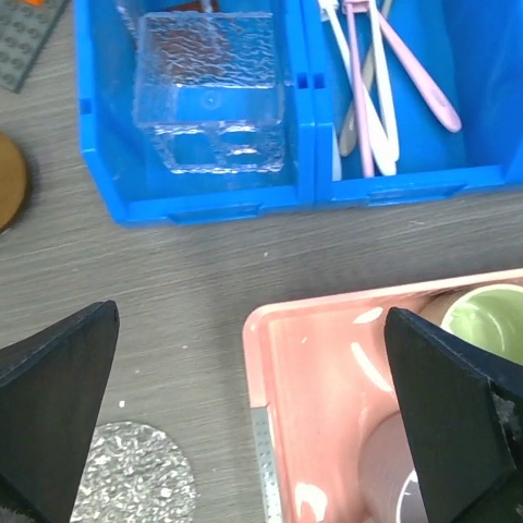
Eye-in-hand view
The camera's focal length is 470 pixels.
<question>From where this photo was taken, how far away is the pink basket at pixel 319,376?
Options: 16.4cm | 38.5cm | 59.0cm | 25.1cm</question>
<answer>38.5cm</answer>
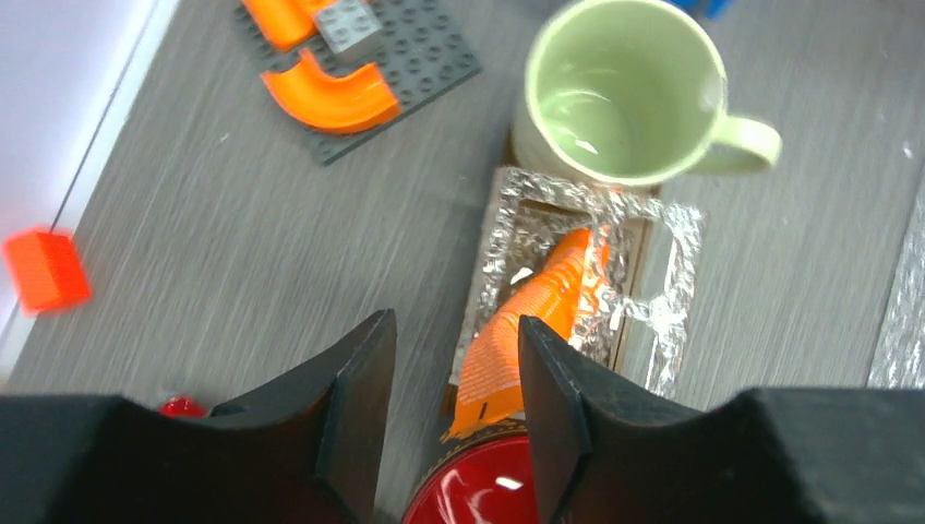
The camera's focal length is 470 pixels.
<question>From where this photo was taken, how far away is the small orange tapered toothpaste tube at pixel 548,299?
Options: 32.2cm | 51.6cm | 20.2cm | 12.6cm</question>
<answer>20.2cm</answer>
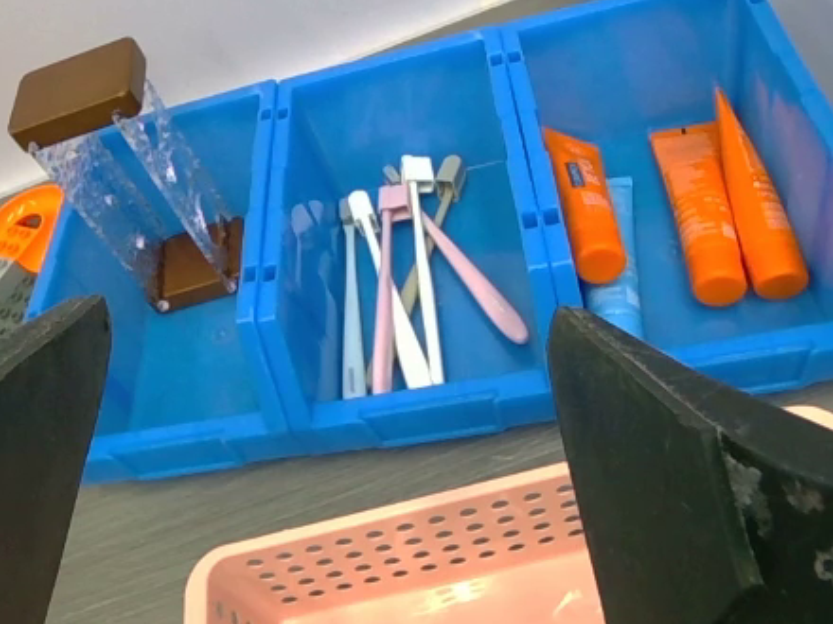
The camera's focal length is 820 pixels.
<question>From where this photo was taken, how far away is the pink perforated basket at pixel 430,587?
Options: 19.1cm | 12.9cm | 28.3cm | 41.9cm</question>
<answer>41.9cm</answer>
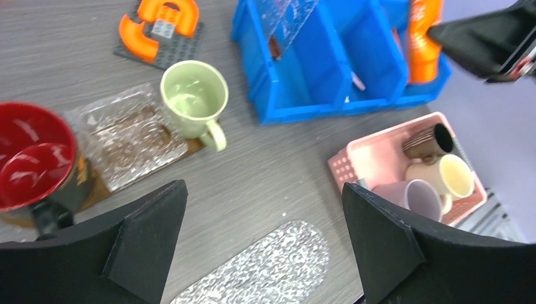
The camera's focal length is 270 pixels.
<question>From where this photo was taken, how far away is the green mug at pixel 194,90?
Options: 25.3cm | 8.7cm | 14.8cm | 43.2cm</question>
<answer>43.2cm</answer>
